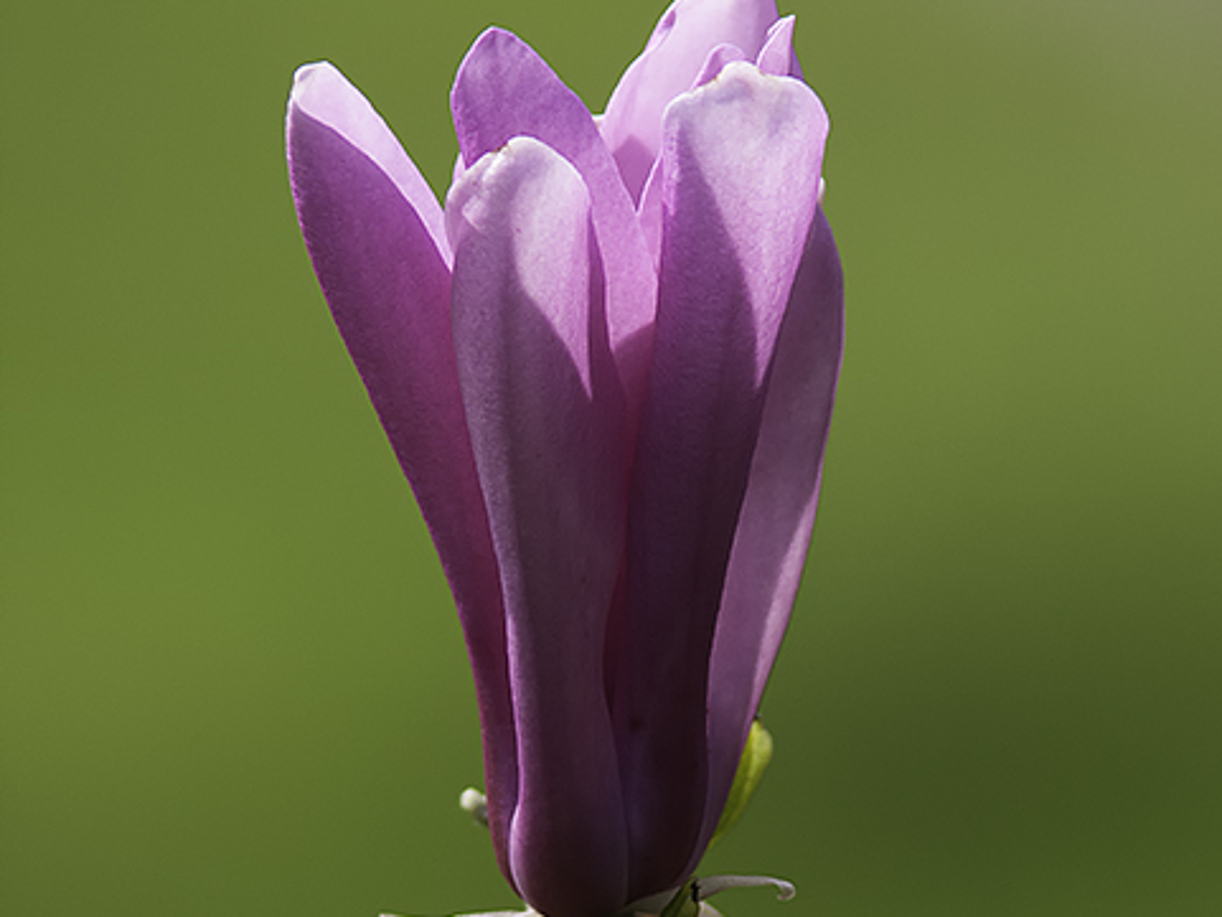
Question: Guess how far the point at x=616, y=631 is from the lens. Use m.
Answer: 0.286 m

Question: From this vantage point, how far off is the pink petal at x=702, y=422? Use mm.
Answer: 272 mm

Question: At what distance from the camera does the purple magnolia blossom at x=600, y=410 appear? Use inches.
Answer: 10.8 in

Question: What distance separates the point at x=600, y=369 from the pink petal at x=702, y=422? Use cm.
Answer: 1.1 cm

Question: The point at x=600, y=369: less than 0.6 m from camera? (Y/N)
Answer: Y

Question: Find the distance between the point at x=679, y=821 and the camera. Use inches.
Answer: 11.3 in

